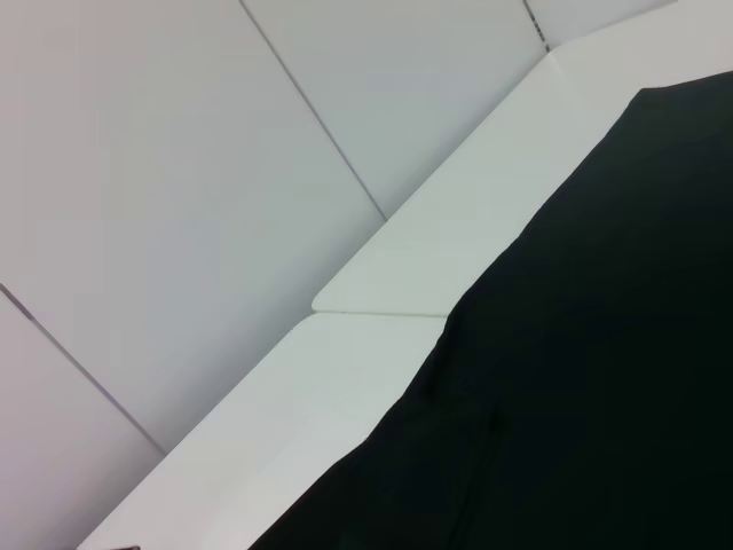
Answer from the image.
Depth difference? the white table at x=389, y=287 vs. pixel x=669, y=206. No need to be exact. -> 19 centimeters.
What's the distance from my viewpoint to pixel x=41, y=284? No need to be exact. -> 72 centimeters.
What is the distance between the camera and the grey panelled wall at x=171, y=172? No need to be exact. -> 78 centimeters.
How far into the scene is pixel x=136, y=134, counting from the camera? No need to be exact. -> 76 centimeters.
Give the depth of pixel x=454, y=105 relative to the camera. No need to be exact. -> 99 centimeters.
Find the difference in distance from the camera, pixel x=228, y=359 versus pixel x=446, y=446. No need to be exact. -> 37 centimeters.
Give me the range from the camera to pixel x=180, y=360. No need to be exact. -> 80 centimeters.
